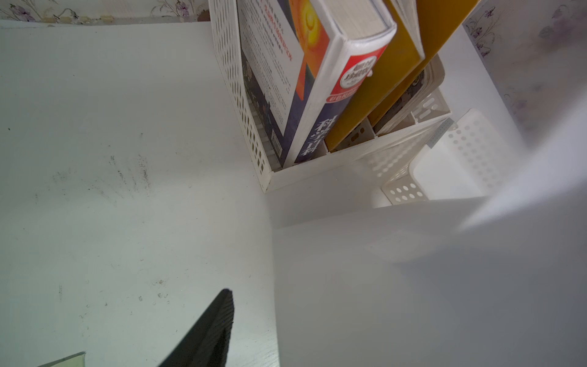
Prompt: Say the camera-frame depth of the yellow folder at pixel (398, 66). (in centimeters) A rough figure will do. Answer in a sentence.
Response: The depth is 15 cm.

